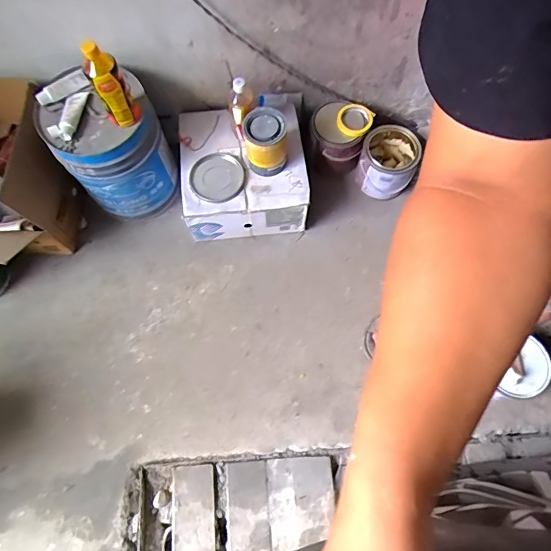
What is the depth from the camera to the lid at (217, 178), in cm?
111.4
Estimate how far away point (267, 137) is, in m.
1.00
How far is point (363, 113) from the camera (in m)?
1.15
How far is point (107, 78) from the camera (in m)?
0.82
